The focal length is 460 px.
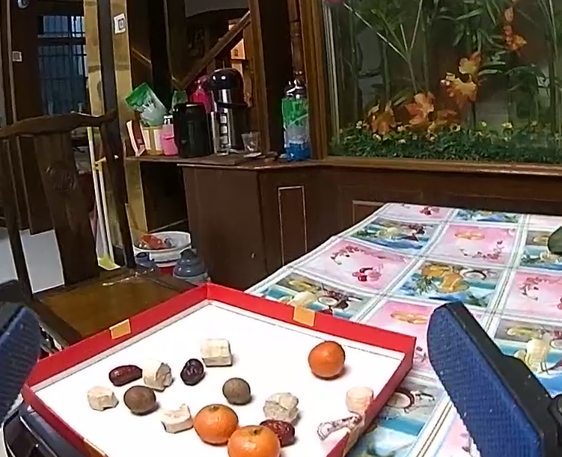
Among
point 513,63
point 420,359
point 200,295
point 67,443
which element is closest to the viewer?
point 67,443

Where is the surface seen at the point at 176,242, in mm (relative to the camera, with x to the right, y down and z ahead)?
(-495, 72, 2171)

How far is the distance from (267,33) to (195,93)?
0.57m

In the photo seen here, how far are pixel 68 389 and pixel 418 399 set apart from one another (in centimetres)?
31.1

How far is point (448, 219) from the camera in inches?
32.06

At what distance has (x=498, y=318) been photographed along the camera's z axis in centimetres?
48.7

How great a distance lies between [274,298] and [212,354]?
0.569ft

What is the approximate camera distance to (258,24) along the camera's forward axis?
5.740 feet

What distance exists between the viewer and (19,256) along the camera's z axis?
1.15m

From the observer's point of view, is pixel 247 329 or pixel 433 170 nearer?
pixel 247 329

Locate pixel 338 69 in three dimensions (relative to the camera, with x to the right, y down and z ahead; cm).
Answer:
(23.5, -61.5, 172.4)

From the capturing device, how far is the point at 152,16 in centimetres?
220.5

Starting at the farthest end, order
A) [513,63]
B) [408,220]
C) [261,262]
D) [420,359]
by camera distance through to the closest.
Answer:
[261,262] → [513,63] → [408,220] → [420,359]

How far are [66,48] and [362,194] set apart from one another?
4248mm

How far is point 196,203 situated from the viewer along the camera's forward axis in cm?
198.8

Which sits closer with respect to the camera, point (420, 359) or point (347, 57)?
point (420, 359)

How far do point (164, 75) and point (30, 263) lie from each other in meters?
1.63

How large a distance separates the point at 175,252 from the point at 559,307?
176.3cm

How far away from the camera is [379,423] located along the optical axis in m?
0.35

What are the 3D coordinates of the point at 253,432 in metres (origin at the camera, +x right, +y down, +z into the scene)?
(-0.016, 0.138, 0.289)

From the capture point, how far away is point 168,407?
1.169ft

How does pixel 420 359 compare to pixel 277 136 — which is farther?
pixel 277 136

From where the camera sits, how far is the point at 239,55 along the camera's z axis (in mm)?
2264
